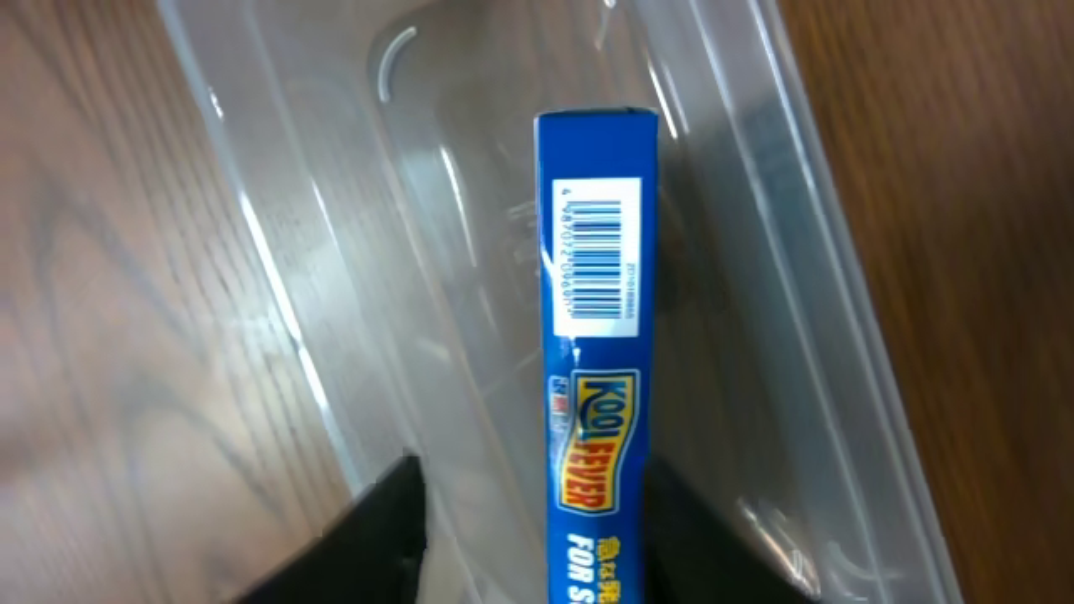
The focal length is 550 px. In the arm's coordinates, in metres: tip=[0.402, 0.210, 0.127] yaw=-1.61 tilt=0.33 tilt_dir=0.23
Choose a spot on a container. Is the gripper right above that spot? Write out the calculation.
Container: at (371, 98)
Where the gripper would land: (562, 345)
Gap right in the picture ≈ -0.080 m
Gap up in the picture ≈ 0.103 m
Picture right, in the arm's axes = (cos(yaw), sin(yaw)) = (cos(-1.61), sin(-1.61)) = (-0.039, -0.999)
Picture up, in the arm's axes = (-sin(yaw), cos(yaw)) = (0.999, -0.039)
Move = gap right × picture right + gap up × picture up = -0.080 × (-0.039, -0.999) + 0.103 × (0.999, -0.039) = (0.106, 0.076) m
New position = tip + move = (0.402, 0.210) + (0.106, 0.076) = (0.508, 0.286) m
Length of the move = √(0.106² + 0.076²) = 0.130 m
Lined up (within 0.02 m)? 0.130 ≥ 0.02, so no
